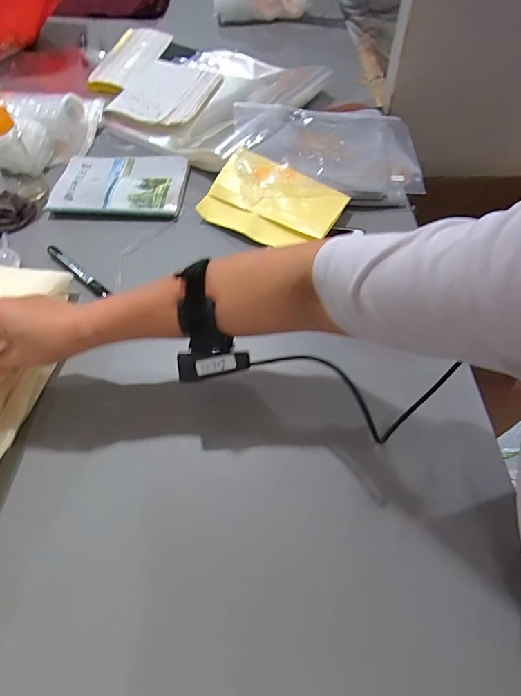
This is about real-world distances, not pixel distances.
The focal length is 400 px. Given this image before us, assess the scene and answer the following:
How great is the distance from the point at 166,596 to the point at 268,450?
16.7 cm

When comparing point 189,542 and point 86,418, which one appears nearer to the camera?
point 189,542

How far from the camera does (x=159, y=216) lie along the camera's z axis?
2.013 ft

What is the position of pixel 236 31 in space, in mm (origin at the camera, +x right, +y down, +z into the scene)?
(-61, -806, 1020)

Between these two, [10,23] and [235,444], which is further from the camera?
[10,23]

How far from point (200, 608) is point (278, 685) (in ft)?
0.307

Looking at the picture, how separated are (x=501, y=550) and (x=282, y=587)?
20.8 centimetres

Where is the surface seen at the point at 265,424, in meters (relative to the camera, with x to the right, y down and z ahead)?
(0.006, 0.085, 0.444)

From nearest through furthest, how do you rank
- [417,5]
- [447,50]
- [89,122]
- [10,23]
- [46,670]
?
1. [46,670]
2. [417,5]
3. [447,50]
4. [89,122]
5. [10,23]

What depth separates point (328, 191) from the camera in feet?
1.983

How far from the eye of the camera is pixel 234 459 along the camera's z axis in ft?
1.420

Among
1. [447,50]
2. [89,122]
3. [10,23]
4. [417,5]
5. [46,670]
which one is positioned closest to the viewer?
[46,670]

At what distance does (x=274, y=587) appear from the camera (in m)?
0.394

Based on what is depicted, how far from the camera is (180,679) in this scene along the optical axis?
35.0 centimetres

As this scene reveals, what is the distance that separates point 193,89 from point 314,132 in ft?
0.861

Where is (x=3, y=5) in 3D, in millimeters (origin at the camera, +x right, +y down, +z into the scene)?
(-489, -652, 762)

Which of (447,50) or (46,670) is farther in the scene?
(447,50)

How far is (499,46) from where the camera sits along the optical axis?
2.009ft

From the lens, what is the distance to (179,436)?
435 mm

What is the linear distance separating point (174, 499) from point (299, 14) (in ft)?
3.473

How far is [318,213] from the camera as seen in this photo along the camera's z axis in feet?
1.932

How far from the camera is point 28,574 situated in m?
0.364

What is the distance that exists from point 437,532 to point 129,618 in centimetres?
29.8
